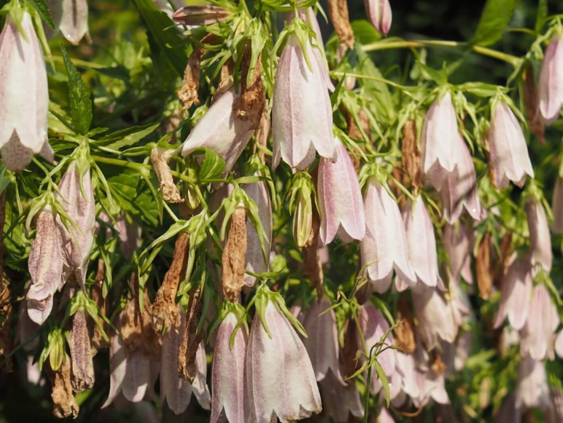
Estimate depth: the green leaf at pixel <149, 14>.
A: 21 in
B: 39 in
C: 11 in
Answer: A
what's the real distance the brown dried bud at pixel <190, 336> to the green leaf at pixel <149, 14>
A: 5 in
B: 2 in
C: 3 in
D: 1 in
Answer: A
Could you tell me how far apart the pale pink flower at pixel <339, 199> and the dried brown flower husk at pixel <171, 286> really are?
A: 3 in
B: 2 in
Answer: A
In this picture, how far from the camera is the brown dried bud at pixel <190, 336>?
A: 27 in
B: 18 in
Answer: B
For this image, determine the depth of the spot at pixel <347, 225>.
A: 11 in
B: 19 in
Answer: B
